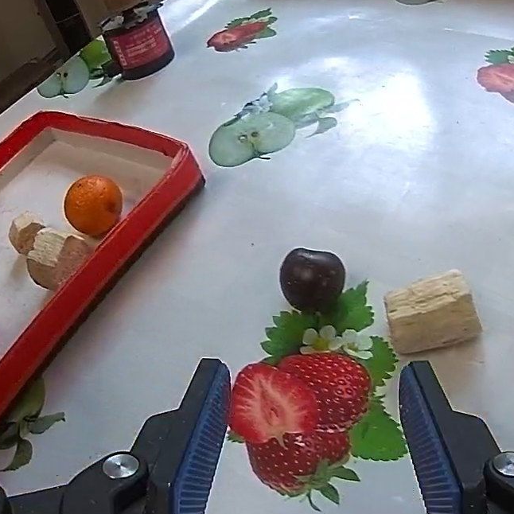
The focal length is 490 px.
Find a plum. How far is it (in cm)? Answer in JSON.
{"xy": [311, 278], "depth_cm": 20.2}
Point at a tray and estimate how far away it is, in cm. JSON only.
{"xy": [23, 354], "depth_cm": 20.2}
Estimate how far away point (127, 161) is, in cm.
32.4
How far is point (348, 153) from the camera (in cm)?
28.1
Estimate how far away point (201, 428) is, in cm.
9.2
